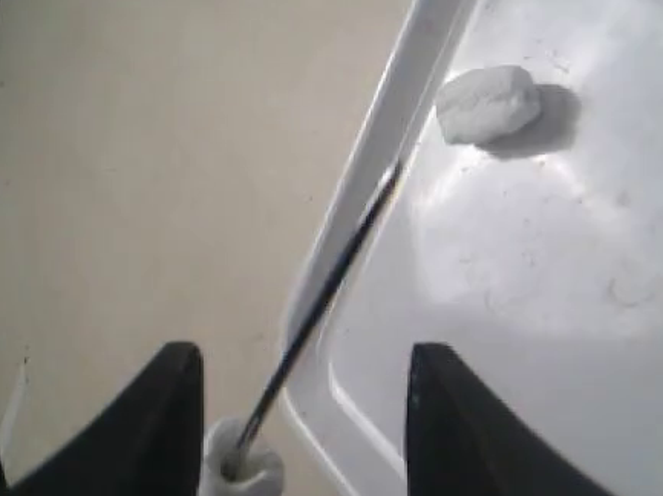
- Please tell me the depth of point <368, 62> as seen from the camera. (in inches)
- Close to 10.5 in.
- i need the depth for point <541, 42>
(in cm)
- Approximately 20.6 cm.
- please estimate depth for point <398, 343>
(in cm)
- Point <398, 343> sits about 23.4 cm away.
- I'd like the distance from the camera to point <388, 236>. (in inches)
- I'd say 9.7 in.
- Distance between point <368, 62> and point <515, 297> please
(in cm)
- Looks like 10.8 cm.
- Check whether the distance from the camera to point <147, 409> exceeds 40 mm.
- Yes
